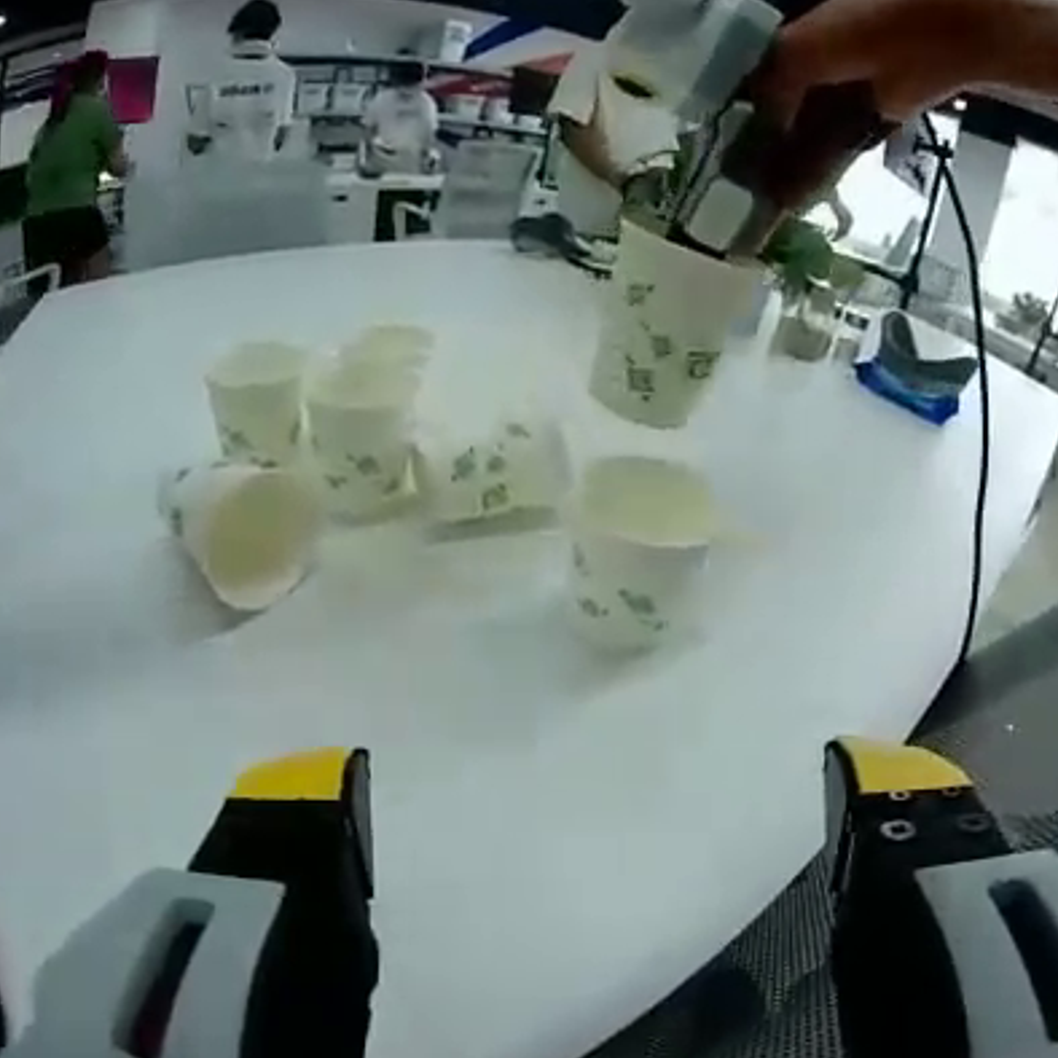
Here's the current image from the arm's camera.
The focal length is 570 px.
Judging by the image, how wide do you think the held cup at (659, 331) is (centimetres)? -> 5.7cm
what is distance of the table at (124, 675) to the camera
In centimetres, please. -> 19.4cm
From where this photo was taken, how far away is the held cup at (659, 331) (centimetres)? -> 24.6cm
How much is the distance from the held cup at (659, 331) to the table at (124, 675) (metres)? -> 0.309m
